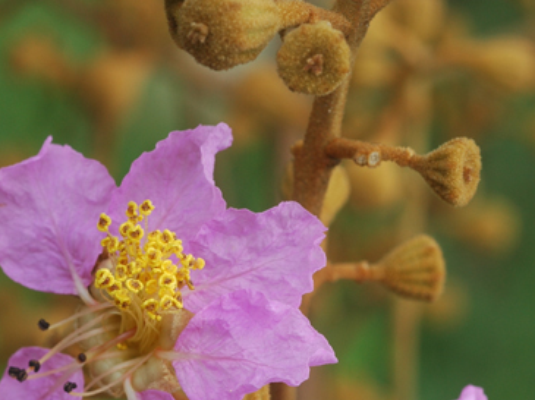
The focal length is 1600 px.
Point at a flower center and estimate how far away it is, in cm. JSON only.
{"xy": [144, 270], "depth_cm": 15.4}
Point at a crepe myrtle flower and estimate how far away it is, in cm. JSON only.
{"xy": [150, 311], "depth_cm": 15.3}
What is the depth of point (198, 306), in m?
0.15
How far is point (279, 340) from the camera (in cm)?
14.2
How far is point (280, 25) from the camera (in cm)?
14.3
